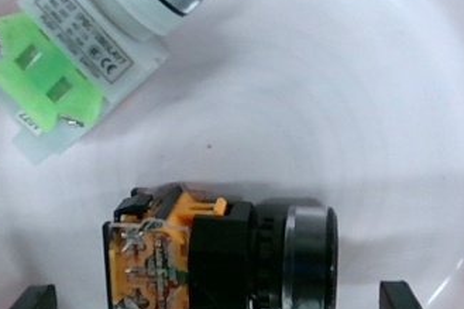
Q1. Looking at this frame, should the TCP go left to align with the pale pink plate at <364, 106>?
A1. No.

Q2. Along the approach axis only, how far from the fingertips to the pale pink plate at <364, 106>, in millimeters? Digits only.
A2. 13

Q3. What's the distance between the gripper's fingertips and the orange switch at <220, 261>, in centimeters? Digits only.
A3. 1.6

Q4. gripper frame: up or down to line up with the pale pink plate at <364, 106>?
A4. up

